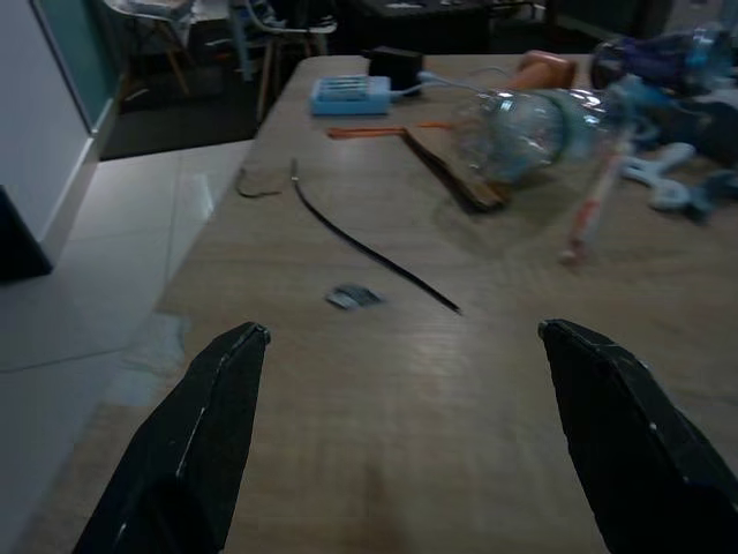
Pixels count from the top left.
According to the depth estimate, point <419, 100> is 0.508 m from the camera.
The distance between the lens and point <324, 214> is 0.339 m.
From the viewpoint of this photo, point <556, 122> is 0.322 m away.
